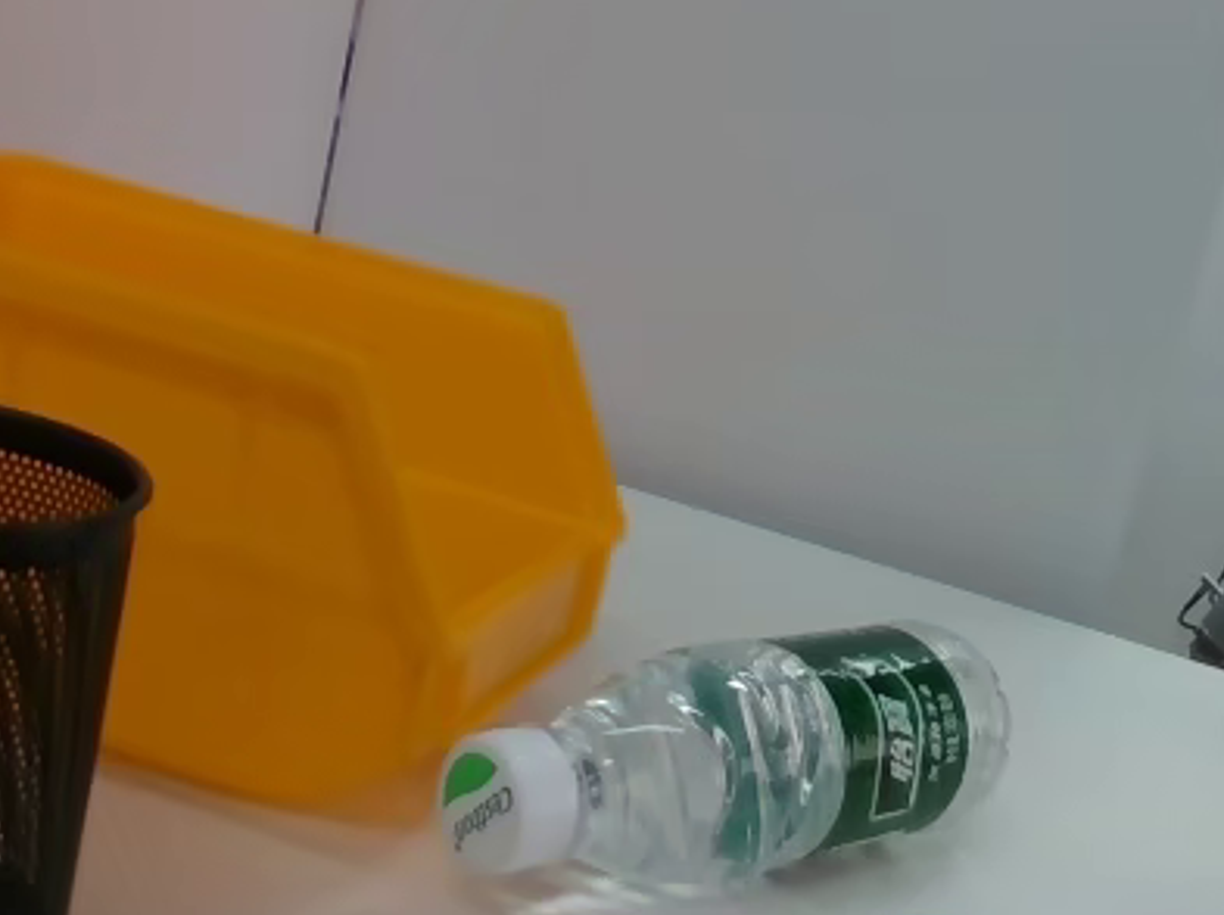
the yellow bin seen at (378, 530) distance from viewpoint (inches):
17.1
gripper opening for the bottle cap seen at (512, 801) (inches):
1.3
the bottle cap seen at (512, 801) distance to camera (inches):
16.6
